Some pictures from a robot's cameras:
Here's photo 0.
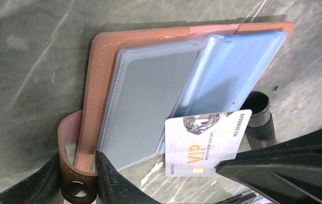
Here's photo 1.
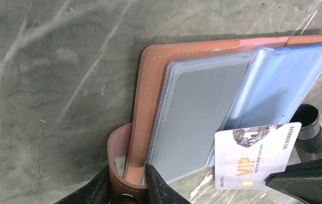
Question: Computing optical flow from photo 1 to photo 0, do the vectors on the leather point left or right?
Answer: left

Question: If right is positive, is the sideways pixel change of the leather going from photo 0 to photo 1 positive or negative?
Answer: positive

